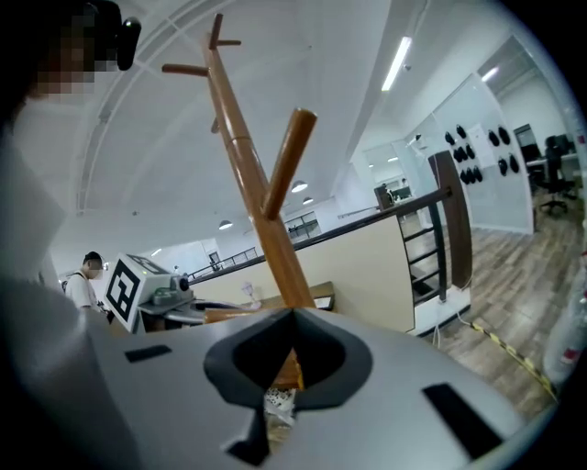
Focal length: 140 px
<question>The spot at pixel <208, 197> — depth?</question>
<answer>431.3 centimeters</answer>
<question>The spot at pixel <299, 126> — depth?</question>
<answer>8.0 centimeters</answer>
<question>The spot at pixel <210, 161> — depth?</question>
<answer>286.8 centimeters</answer>
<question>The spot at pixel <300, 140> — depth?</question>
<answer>8.7 centimeters</answer>
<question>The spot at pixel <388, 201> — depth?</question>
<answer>200.3 centimeters</answer>
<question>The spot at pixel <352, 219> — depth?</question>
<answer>234.1 centimeters</answer>
